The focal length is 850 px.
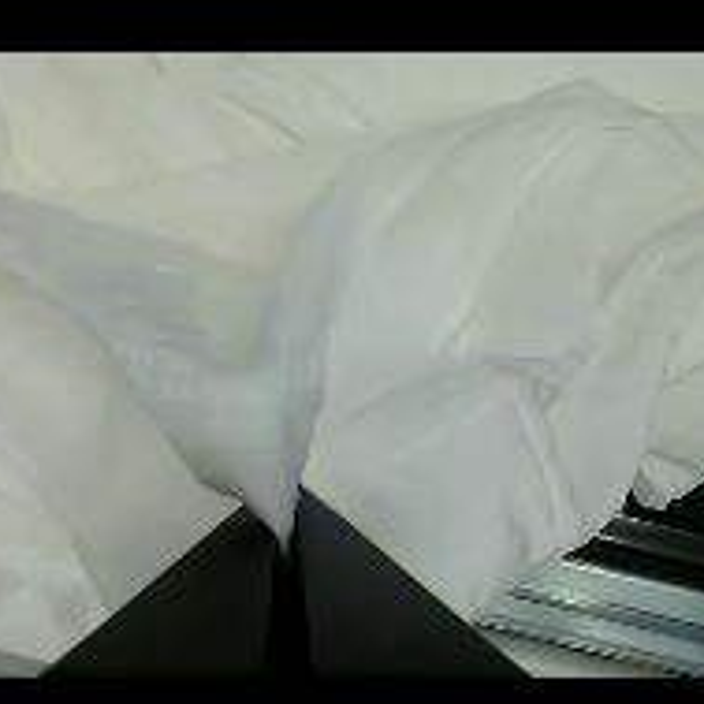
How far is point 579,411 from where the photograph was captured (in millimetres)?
289

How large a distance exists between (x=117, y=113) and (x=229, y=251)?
0.074m

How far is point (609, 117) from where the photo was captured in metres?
0.306

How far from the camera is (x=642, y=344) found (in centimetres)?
29.2

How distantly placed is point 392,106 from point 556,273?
86mm

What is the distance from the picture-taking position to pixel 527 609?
35.5 cm

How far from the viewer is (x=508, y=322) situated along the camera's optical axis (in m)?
0.300

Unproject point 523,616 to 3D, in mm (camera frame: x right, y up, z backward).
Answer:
(71, -110, -355)

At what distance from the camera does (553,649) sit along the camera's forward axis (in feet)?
1.180

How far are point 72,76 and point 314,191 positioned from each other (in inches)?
4.21

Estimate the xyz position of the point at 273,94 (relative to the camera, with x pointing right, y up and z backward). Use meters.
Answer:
(-0.029, 0.096, -0.325)

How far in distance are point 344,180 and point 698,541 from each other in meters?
0.198

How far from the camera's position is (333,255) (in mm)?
303

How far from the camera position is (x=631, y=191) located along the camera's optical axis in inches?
11.96

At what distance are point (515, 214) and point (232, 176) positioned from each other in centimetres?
10.4

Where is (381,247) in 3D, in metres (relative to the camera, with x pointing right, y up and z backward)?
(0.010, 0.036, -0.301)

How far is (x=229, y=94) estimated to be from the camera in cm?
32.7

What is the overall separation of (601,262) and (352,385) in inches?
3.71
